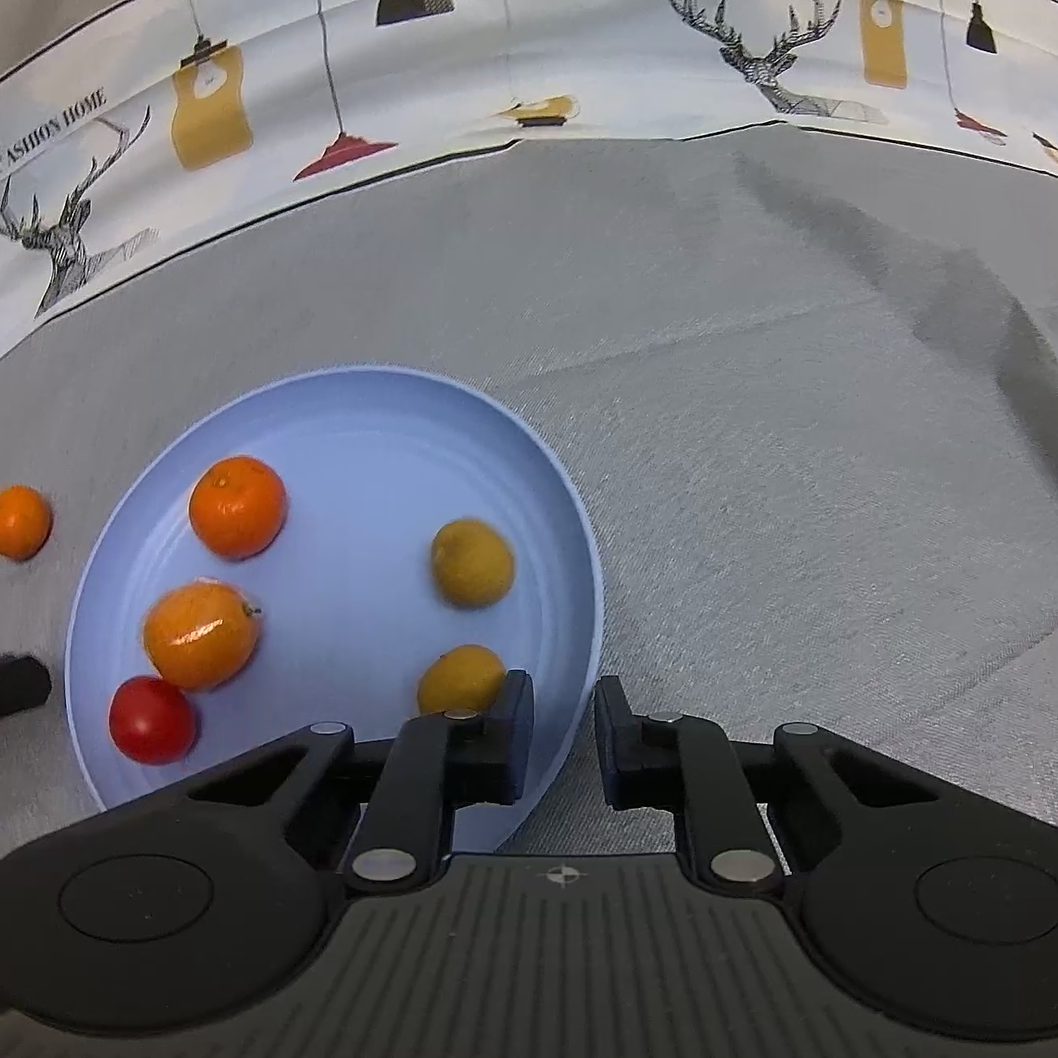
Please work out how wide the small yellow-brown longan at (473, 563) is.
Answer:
2.6 cm.
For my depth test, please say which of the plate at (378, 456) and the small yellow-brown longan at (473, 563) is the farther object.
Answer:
The plate.
